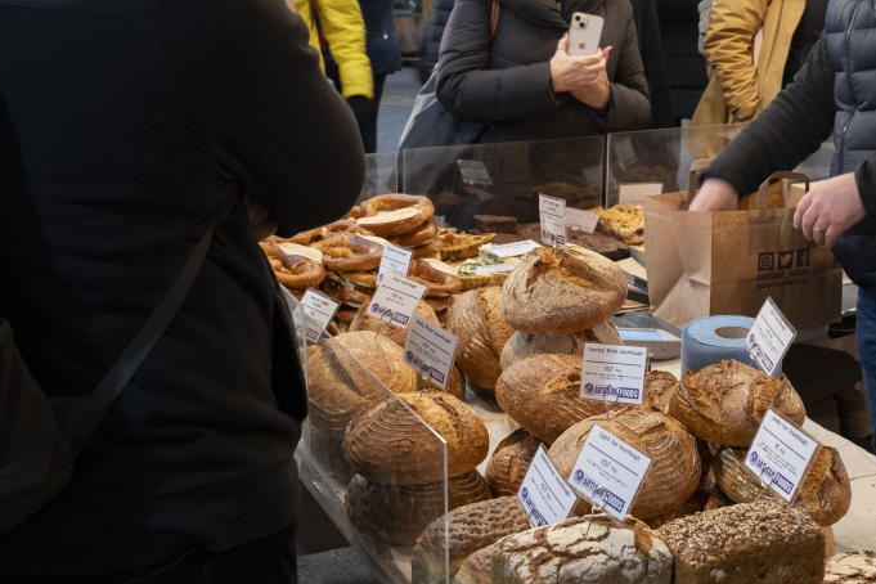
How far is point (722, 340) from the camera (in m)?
2.137
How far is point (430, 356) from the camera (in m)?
2.068
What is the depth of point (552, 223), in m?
3.309
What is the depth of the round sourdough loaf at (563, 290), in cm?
213.1
